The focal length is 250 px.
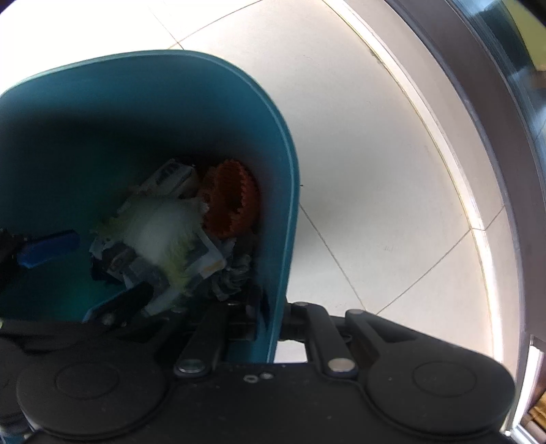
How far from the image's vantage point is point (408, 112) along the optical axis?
0.28 m

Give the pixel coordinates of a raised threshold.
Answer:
[495, 171]

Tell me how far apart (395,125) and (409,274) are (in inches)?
7.72

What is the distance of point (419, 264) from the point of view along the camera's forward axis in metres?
0.32

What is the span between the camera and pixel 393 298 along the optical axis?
320 mm

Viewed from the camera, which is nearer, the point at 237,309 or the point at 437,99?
the point at 237,309

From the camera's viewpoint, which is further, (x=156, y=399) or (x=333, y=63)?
(x=333, y=63)

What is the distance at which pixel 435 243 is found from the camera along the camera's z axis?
31.5 cm

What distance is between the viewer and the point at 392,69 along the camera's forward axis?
27.1 cm

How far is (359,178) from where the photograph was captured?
0.29 meters

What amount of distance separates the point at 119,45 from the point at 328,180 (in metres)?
0.33

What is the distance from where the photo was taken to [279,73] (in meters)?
0.26

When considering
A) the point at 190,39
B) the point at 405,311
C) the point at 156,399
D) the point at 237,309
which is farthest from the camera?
the point at 405,311

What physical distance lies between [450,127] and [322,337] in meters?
0.37

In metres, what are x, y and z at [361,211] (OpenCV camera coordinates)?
(0.103, -0.032, 0.296)

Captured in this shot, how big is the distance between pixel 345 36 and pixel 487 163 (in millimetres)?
291

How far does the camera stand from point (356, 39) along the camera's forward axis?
25.9cm

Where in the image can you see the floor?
(375, 137)

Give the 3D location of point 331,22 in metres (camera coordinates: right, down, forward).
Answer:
(0.076, -0.288, 0.252)
